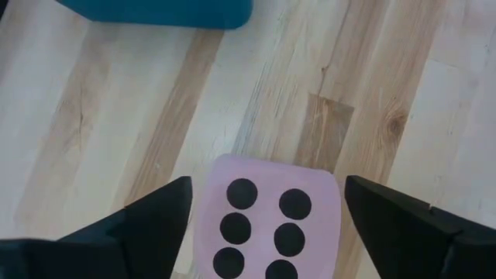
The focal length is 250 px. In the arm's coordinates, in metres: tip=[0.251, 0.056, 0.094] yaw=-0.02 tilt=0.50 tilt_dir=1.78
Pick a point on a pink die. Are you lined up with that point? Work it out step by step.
Pink die: pixel (268, 221)
Spot straight below the gripper: (274, 184)
Gap right in the picture ≈ -0.004 m
Gap up in the picture ≈ -0.020 m
Picture right, in the arm's axes = (cos(yaw), sin(yaw)) = (cos(-0.02), sin(-0.02)) = (1.000, -0.020)
Picture up, in the arm's axes = (-sin(yaw), cos(yaw)) = (0.020, 1.000)
Move = gap right * picture right + gap up * picture up = -0.004 * (1.000, -0.020) + (-0.020) * (0.020, 1.000) = (-0.004, -0.020) m
Target = tip + move = (0.251, 0.056) + (-0.004, -0.020) = (0.247, 0.036) m
Distance to move = sqrt((-0.004)^2 + (-0.020)^2) = 0.02040 m
Lined up (within 0.02 m)? 0.02040 >= 0.02, so no
